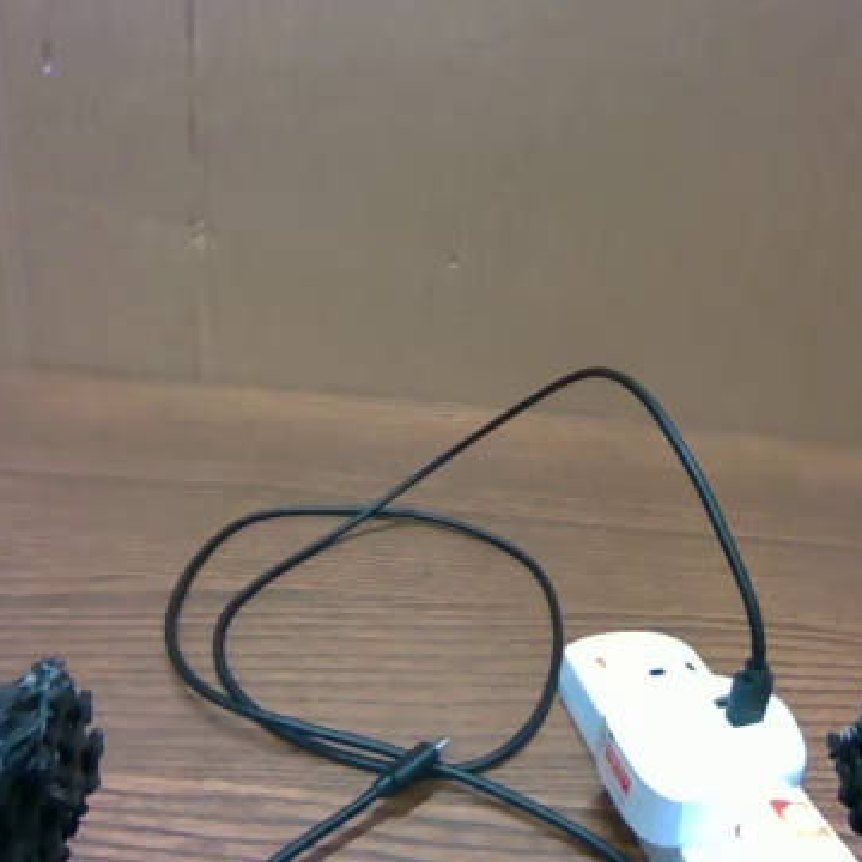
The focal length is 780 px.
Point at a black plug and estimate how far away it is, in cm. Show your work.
Location: (750, 702)
Endpoints: (741, 725), (758, 665)
Apparent span = sqrt((758 - 741)^2 + (725 - 665)^2) = 62 px
Physical span ≈ 2.2 cm
Distance from the camera = focal length * physical span / apparent span = 780 * 2.2 / 62 = 27.7 cm
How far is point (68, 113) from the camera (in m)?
0.542
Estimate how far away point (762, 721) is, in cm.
26.8
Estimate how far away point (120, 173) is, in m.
0.559
